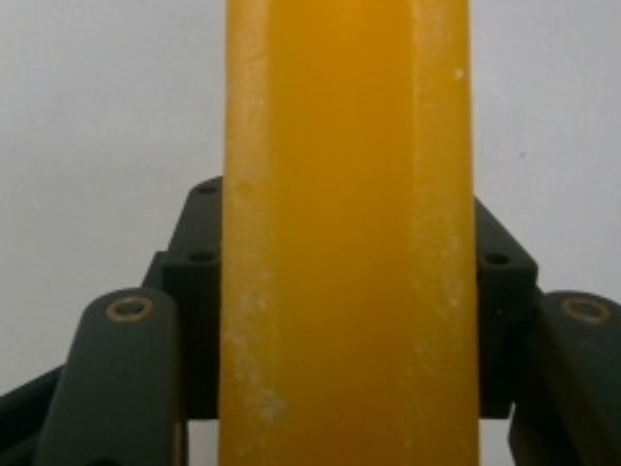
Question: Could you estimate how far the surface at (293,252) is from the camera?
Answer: Around 7.3 centimetres.

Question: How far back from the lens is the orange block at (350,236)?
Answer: Somewhere near 7.3 centimetres.

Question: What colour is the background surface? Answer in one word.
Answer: Grey

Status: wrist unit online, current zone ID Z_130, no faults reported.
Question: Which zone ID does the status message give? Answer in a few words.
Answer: Z_130

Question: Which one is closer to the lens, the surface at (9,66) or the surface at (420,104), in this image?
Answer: The surface at (420,104), I think.

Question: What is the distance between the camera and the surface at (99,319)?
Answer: Around 7.4 centimetres.

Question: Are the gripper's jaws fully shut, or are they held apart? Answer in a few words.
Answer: Held apart, around an object

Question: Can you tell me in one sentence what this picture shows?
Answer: A long, smooth yellow-orange object with whitish scuffs sits between the dark jaws of a gripper, against a plain pale grey background.

